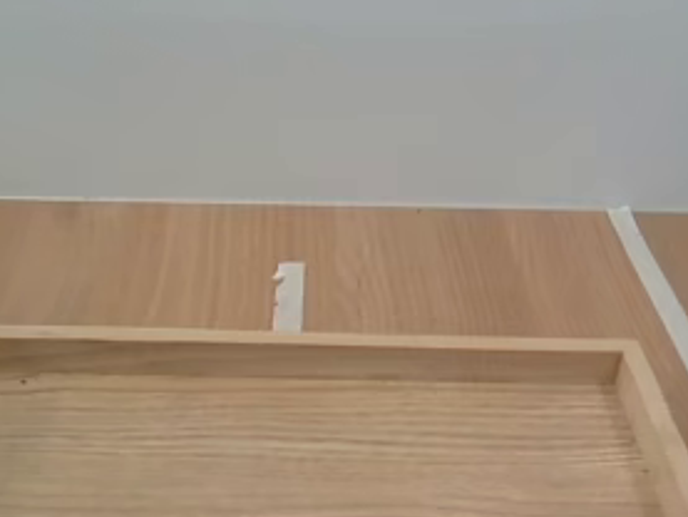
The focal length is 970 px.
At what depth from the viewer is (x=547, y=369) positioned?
1.136 feet

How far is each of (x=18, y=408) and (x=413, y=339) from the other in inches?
5.50

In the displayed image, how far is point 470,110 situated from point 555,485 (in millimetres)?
218

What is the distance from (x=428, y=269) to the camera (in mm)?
436

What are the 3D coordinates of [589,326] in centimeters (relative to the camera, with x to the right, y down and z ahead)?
(10.3, 2.9, 40.0)

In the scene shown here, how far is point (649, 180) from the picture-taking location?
0.487 meters

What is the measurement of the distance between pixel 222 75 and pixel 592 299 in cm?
19.7

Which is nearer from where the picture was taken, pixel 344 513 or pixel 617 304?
pixel 344 513

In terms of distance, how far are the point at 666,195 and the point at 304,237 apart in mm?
186

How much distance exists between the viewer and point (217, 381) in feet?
1.133

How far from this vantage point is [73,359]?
344mm

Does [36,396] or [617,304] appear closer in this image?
[36,396]

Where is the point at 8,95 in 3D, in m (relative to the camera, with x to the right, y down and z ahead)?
(-0.156, -0.075, 0.463)

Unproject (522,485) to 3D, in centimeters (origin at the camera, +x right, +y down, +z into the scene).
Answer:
(5.8, 7.3, 30.3)

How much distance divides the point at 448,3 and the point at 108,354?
8.70 inches

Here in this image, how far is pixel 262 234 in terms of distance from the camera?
463 millimetres

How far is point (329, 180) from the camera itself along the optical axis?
486mm

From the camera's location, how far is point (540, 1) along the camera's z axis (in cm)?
44.3

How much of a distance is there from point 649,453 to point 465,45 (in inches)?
8.68

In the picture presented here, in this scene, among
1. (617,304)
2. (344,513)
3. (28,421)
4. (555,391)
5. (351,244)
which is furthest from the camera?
(351,244)

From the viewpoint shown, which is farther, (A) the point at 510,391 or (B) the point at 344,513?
(A) the point at 510,391

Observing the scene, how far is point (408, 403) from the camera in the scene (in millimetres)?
337

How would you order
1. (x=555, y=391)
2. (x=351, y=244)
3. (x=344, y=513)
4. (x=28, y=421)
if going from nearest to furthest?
(x=344, y=513) < (x=28, y=421) < (x=555, y=391) < (x=351, y=244)
